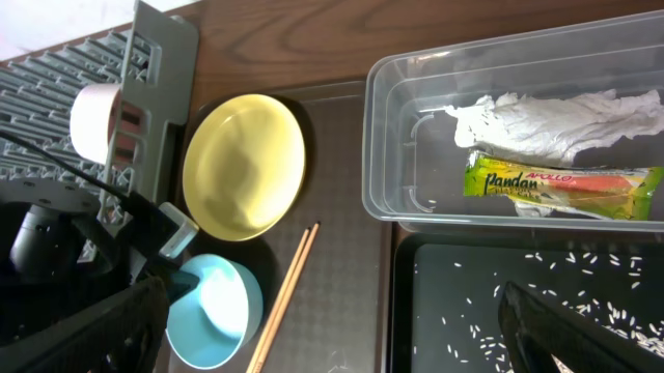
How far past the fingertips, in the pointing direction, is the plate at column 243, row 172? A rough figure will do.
Roughly 330 millimeters
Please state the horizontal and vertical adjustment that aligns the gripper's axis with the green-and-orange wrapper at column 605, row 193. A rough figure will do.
216 millimeters right, 44 millimeters down
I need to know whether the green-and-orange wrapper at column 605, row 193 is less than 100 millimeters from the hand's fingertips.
Nope
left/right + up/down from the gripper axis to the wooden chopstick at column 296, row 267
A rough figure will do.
39 millimeters left, 171 millimeters down
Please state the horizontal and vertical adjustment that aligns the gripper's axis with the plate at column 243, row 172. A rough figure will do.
113 millimeters left, 95 millimeters down
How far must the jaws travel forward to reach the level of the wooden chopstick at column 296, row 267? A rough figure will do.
Roughly 234 millimeters
